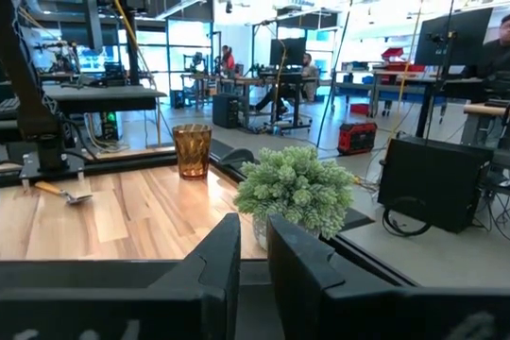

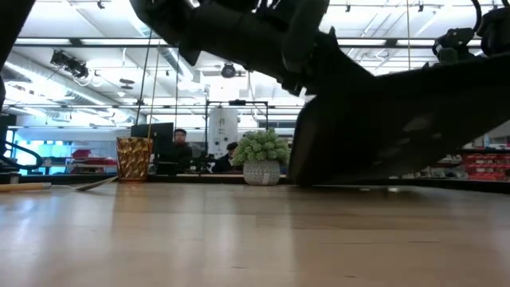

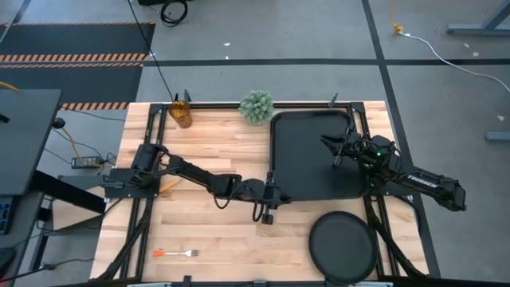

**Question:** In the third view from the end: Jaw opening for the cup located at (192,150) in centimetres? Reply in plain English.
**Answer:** I'd put it at 7 centimetres.

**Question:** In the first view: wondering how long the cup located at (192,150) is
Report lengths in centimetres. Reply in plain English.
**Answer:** around 13 centimetres

